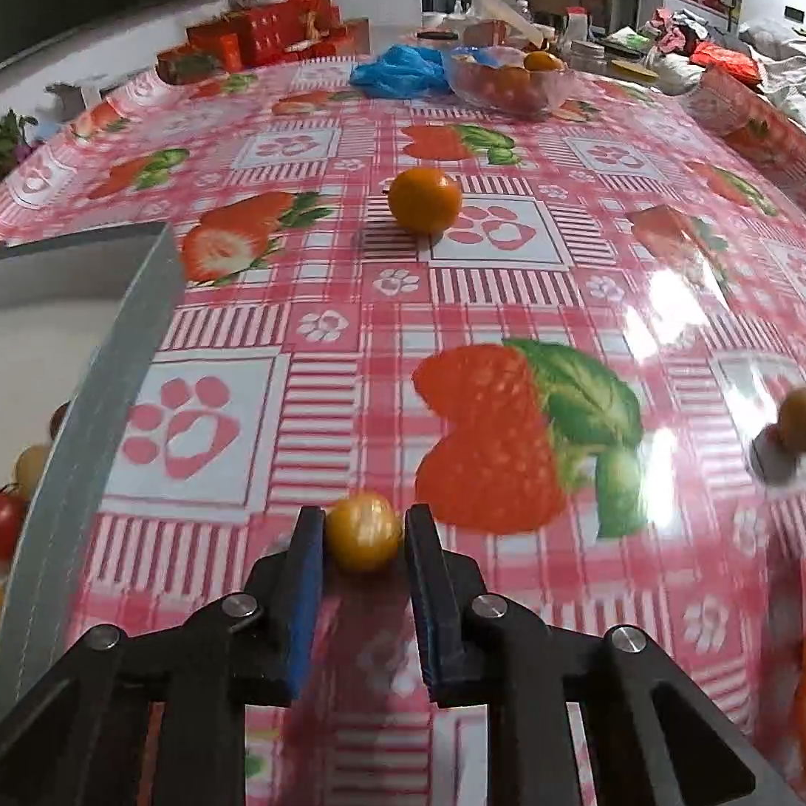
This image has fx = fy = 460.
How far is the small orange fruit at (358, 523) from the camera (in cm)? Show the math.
True span ≈ 2.0 cm
Edge pixels: (346, 498), (381, 567)
Span in the image = √((381 − 346)² + (567 − 498)²) = 77 px
Distance = focal length × true span ÷ span in the image = 460 × 2.0 ÷ 77 = 11.9 cm
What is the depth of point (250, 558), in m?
0.13
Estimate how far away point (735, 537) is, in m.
0.11
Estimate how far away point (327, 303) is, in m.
0.19
